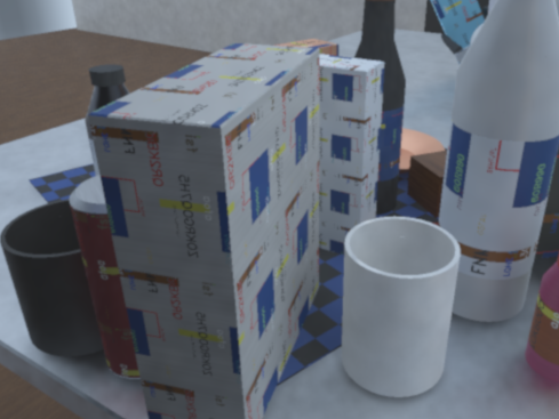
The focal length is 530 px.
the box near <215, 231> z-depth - 249mm
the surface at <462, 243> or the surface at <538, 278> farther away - The surface at <538, 278>
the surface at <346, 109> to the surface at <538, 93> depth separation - 109mm
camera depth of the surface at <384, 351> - 332mm
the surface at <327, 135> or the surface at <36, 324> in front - The surface at <36, 324>
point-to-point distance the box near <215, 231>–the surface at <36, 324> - 209mm
